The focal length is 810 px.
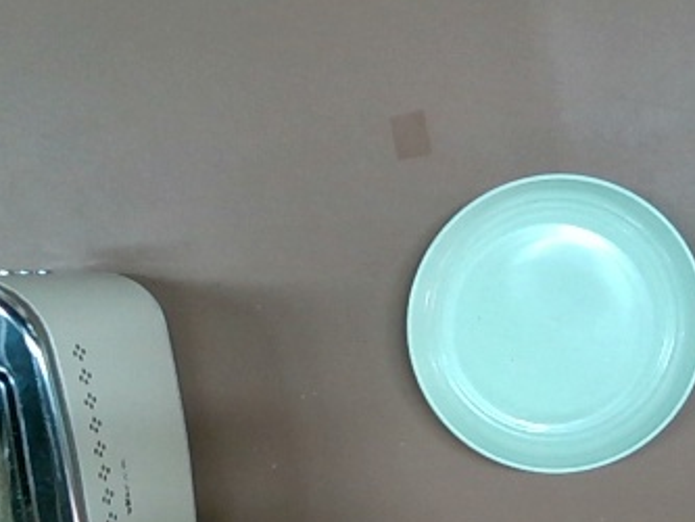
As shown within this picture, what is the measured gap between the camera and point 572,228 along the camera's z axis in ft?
1.763

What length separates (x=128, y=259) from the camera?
588 millimetres

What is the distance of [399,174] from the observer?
0.562 m

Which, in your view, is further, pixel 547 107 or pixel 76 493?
pixel 547 107

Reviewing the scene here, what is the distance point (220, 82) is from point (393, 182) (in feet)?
0.447

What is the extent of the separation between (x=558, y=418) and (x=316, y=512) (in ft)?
0.609

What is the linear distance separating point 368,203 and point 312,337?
3.96 inches

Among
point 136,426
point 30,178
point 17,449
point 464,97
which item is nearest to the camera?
point 17,449

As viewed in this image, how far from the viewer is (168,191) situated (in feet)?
1.916

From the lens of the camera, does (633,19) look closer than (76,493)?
No

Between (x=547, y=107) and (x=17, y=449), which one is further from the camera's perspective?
(x=547, y=107)

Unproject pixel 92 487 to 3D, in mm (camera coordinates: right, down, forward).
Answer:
(-133, 119, 424)

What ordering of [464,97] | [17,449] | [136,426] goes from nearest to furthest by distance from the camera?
[17,449]
[136,426]
[464,97]

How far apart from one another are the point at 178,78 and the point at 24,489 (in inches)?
11.74

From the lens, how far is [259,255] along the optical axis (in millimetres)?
575

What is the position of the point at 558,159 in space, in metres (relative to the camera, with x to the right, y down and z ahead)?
(0.143, -0.068, 0.548)

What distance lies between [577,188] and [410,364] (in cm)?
16.4

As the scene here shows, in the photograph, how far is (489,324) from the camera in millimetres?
546

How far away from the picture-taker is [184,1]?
0.582 metres

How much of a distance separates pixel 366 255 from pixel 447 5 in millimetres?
175

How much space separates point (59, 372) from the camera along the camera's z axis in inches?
16.42

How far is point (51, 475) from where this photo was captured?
40.8cm

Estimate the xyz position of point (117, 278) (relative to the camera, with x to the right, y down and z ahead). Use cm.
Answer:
(-15.0, 1.3, 55.0)
